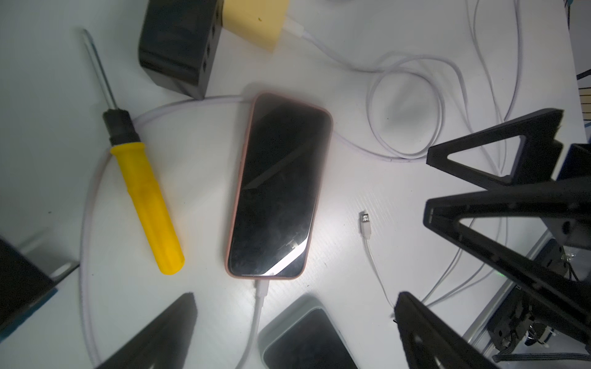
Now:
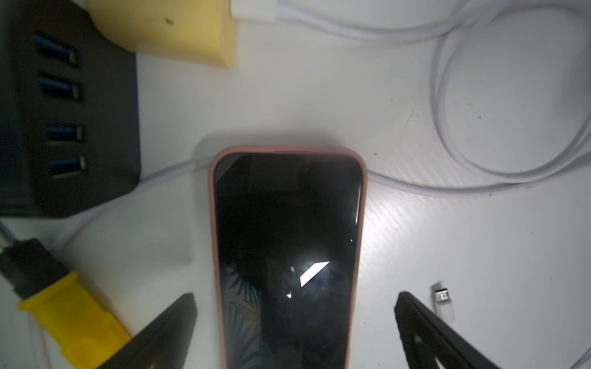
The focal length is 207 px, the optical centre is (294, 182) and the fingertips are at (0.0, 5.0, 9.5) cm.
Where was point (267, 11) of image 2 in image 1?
[298, 31]
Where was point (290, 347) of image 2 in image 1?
[275, 227]
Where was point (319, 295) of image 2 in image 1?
[298, 194]
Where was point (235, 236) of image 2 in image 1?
[258, 143]
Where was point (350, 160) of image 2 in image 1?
[326, 115]
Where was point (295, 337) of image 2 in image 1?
[280, 221]
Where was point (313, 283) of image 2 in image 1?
[296, 185]
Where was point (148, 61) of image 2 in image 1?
[226, 36]
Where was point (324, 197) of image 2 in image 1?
[311, 133]
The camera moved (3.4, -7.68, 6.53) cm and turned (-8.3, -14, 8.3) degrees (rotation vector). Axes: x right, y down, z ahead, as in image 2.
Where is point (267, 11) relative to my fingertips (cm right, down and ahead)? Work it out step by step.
Same point in image 1: (298, 31)
Lens distortion: small, but non-square pixels can throw off triangulation
Depth by eye ~ 8.5 cm
Right of the camera ~ -1.1 cm
Down from the camera ~ -6.6 cm
From the fingertips = (right, down, depth) - fingertips = (-1.1, -6.6, 8.5) - (0.0, 5.0, 9.5) = (-1.1, -11.6, -1.0) cm
Between the fingers? no
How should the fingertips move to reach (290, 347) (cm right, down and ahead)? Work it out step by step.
Same point in image 1: (275, 227)
Lens distortion: small
Corrected for the turn = (275, 227) rotated by (8.3, 14, -8.3) degrees = (330, 195)
Shift in y = 195 - 347 = -152 px
Pixels from centre = 195 - 182 = 13 px
Depth = (focal length * move down - pixels from centre * move ahead) / shift = (207 * (-7.68) - 13 * 6.53) / (-152) = (-1589.76 - 84.89) / (-152) = -1674.65 / (-152) = 11.0 cm
Right of the camera ~ -0.2 cm
Down from the camera ~ 8.2 cm
From the fingertips = (right, down, depth) - fingertips = (-0.2, 8.2, 11.0) - (0.0, 5.0, 9.5) = (-0.2, 3.2, 1.5) cm
Between the fingers? no
